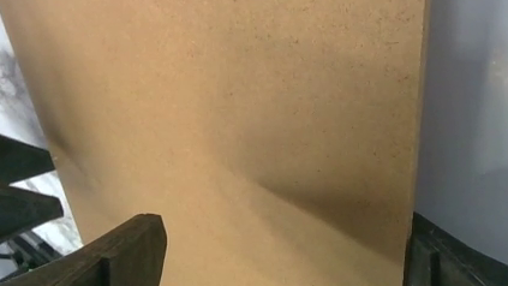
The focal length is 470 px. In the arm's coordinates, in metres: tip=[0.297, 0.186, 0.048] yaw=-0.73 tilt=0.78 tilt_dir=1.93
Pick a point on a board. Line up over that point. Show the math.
Board: pixel (222, 85)
Going straight down, the gripper lands at: (301, 205)
Gap right in the image ≈ -0.036 m
Gap up in the image ≈ 0.032 m
Image right, in the arm's axes = (cos(yaw), sin(yaw)) = (cos(-0.73), sin(-0.73)) = (0.745, -0.667)
Image up, in the arm's axes = (-sin(yaw), cos(yaw)) = (0.667, 0.745)
Move = gap right × image right + gap up × image up = -0.036 × (0.745, -0.667) + 0.032 × (0.667, 0.745) = (-0.005, 0.048) m
Target = tip + move = (0.297, 0.186) + (-0.005, 0.048) = (0.292, 0.234) m
Distance to move = √((-0.005)² + 0.048²) = 0.048 m
Already lined up (within 0.02 m)? 0.048 ≥ 0.02, so no
